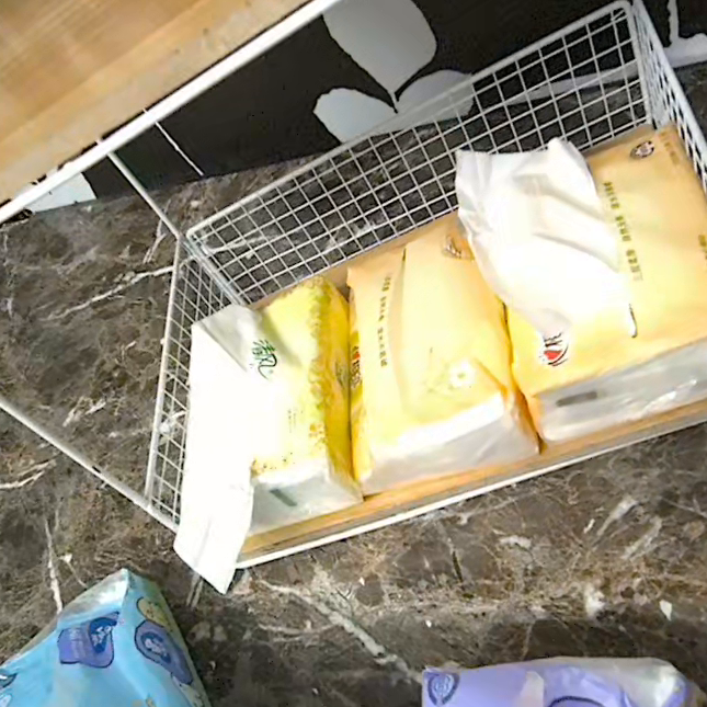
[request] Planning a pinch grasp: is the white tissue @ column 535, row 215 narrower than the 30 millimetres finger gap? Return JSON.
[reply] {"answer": false}
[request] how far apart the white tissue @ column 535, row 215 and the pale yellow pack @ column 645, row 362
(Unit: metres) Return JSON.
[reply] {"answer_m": 0.088}
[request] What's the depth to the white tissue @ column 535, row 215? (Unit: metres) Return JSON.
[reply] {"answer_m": 0.353}
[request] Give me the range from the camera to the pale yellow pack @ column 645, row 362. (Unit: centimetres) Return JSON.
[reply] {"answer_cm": 31.2}
